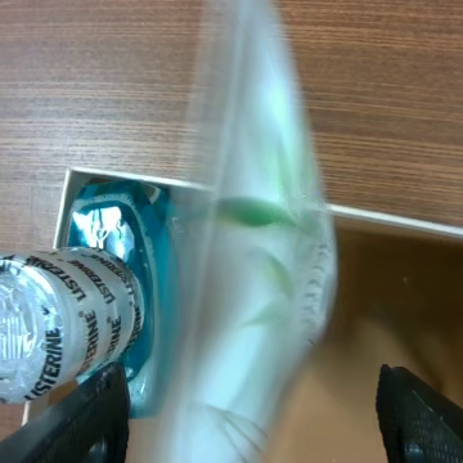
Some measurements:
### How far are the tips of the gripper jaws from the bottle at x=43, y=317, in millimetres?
49

